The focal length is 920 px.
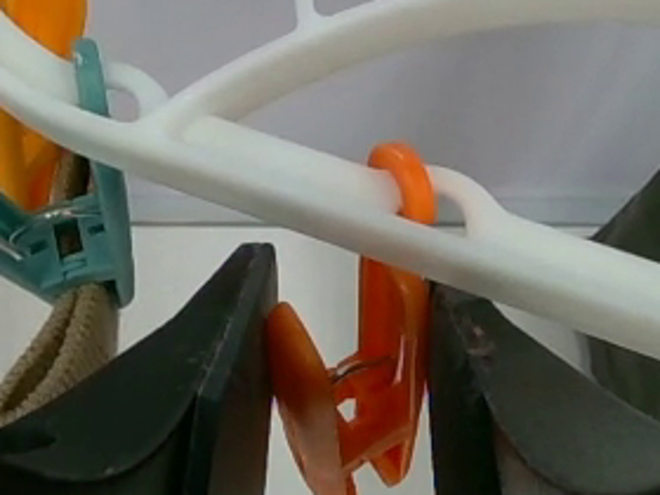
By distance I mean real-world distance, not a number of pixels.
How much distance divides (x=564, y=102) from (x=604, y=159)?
0.086 meters

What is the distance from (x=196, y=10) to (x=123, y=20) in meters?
0.043

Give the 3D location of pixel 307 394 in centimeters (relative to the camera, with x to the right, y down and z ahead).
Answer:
(-0.3, 2.2, 14.0)

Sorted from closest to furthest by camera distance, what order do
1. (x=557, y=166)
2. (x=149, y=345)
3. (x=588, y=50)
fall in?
(x=149, y=345) < (x=588, y=50) < (x=557, y=166)

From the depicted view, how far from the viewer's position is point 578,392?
0.297ft

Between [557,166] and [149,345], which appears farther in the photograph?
[557,166]

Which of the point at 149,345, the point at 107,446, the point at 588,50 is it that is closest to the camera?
the point at 107,446

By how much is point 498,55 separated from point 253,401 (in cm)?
49.5

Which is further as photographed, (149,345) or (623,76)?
(623,76)

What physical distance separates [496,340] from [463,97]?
0.518 m

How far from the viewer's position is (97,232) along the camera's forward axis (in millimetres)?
150

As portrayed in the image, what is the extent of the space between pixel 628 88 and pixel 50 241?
0.536 m

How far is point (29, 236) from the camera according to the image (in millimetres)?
149

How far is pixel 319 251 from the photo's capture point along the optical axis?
65.0 centimetres

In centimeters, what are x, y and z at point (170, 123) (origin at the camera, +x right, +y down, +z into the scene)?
(-2.2, -1.7, 12.8)

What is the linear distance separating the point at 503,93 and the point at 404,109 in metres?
0.066

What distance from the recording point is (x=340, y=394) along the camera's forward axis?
145mm

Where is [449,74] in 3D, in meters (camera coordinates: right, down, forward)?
(0.077, -0.111, 0.583)

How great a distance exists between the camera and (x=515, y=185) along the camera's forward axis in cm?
69.8

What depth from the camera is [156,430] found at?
0.079 meters

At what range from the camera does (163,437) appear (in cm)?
7.6

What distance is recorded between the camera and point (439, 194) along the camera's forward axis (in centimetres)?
12.6

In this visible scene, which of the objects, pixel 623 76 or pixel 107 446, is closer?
pixel 107 446
